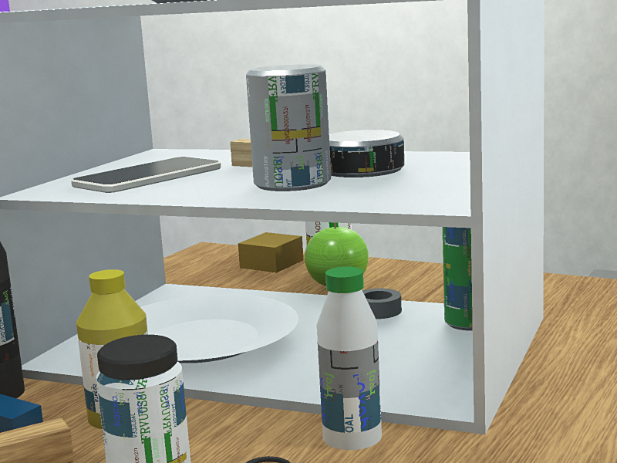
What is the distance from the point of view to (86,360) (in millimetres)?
829

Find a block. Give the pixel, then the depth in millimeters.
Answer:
[271, 251], 1280 millimeters

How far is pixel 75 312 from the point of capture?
105.5 cm

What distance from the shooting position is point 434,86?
11.169 feet

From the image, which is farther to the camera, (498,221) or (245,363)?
(245,363)

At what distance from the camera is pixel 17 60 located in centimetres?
95.0

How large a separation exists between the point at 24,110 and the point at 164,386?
39.0 cm

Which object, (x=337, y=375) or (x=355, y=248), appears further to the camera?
(x=355, y=248)

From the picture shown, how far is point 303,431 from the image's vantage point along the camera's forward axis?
0.813m

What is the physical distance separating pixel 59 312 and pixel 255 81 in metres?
0.351

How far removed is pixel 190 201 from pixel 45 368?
248mm

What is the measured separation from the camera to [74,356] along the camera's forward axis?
3.258 feet

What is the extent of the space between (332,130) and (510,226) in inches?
99.72

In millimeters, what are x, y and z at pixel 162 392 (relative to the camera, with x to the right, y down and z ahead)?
(-107, 118, 707)

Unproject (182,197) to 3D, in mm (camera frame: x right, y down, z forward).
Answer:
(-116, -32, 886)

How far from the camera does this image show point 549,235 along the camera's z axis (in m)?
3.635

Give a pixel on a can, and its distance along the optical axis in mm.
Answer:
[288,126], 866 mm

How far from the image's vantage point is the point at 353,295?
0.757 m
